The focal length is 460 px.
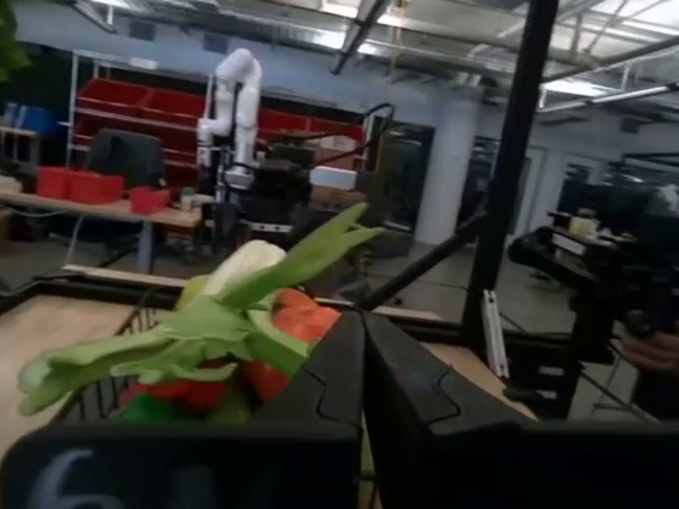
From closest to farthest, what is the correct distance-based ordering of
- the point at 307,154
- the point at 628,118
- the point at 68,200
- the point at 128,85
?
the point at 307,154 → the point at 68,200 → the point at 128,85 → the point at 628,118

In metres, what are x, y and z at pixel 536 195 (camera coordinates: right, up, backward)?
(2.127, 0.632, -5.009)

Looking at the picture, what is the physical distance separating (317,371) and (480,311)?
0.767 meters

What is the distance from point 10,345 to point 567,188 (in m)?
5.386

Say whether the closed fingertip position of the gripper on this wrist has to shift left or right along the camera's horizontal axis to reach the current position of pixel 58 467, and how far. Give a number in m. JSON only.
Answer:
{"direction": "left", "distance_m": 0.027}

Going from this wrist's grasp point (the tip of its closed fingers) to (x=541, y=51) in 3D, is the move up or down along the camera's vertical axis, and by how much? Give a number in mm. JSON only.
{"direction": "up", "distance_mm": 336}

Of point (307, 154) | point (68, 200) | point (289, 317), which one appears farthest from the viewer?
point (68, 200)

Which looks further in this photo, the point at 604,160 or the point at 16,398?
the point at 604,160

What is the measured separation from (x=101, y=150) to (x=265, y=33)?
247.6 centimetres

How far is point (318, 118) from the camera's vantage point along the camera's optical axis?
15.599ft

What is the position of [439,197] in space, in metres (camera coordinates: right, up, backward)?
(1.105, 0.636, -5.148)

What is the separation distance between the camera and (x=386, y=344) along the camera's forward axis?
8.6 centimetres

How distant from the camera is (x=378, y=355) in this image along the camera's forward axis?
83 millimetres

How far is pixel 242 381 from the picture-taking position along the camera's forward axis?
11.41 inches

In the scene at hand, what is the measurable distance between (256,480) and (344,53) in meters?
5.276

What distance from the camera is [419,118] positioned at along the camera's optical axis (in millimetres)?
5058

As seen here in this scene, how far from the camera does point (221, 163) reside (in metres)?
2.536

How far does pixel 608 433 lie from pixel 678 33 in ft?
15.528

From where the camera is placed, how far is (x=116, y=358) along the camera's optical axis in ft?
0.642

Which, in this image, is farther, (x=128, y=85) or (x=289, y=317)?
(x=128, y=85)

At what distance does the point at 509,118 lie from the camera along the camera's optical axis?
29.37 inches

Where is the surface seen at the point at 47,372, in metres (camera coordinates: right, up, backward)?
(-0.116, -0.047, -0.176)

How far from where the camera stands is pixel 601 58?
167.22 inches

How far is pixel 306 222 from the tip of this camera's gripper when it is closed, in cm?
47.1

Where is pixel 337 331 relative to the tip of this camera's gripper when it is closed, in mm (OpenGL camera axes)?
(-7, 5, 17)

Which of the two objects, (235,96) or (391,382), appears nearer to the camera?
(391,382)

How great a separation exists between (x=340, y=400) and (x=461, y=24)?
500.6cm
